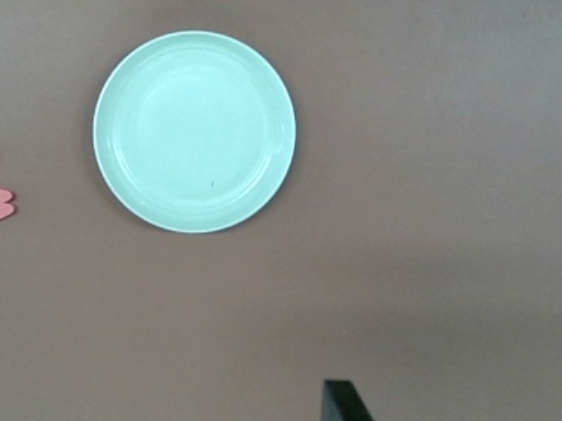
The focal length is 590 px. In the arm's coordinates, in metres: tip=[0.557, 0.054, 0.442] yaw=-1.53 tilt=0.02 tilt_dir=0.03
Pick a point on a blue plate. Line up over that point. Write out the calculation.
Blue plate: pixel (195, 110)
Going straight down, the gripper lands at: (179, 197)
Gap right in the image ≈ 0.017 m
Gap up in the image ≈ 0.088 m
Image right, in the arm's axes = (cos(yaw), sin(yaw)) = (cos(-1.53), sin(-1.53)) = (0.041, -0.999)
Image up, in the arm's axes = (-sin(yaw), cos(yaw)) = (0.999, 0.041)
Move = gap right × image right + gap up × image up = 0.017 × (0.041, -0.999) + 0.088 × (0.999, 0.041) = (0.089, -0.013) m
New position = tip + move = (0.557, 0.054) + (0.089, -0.013) = (0.646, 0.041) m
Distance to move = √(0.089² + (-0.013)²) = 0.090 m
Lined up already (within 0.02 m)? 0.090 ≥ 0.02, so no
